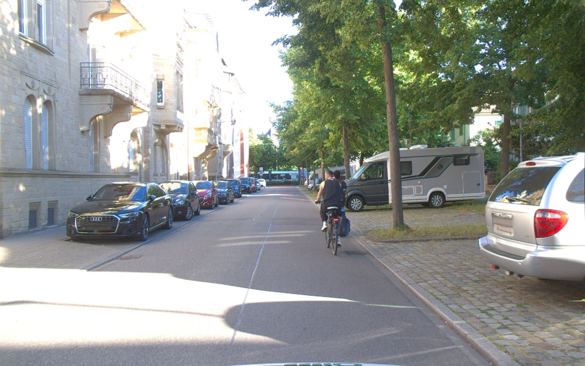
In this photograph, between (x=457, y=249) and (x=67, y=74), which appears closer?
(x=457, y=249)

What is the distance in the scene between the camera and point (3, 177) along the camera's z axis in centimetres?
1278

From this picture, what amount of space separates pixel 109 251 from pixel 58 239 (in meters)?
2.40

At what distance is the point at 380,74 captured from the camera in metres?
23.2

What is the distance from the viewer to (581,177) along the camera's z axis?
5.71 meters

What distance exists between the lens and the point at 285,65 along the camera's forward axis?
44.3ft

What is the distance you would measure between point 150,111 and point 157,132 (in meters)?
1.66

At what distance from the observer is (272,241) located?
491 inches

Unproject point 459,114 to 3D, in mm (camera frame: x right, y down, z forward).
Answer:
(5903, -2272, 17965)

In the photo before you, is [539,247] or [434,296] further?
[434,296]

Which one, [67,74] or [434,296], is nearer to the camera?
[434,296]

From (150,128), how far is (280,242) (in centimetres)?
1673

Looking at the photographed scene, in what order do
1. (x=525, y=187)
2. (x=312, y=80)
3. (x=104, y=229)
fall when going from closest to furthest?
(x=525, y=187) → (x=104, y=229) → (x=312, y=80)

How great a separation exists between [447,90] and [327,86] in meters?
7.32

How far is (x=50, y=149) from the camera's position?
15655mm

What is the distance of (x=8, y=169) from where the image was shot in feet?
42.5

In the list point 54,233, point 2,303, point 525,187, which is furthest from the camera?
point 54,233

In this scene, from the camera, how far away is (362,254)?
10426mm

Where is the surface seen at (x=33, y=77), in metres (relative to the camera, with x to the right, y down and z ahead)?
(-7.69, -2.85, 14.34)

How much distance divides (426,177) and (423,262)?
535 inches

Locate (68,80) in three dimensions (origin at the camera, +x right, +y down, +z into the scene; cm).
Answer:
(-780, -324, 1678)

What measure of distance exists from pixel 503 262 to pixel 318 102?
19.7 metres

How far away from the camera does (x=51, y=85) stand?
1542cm
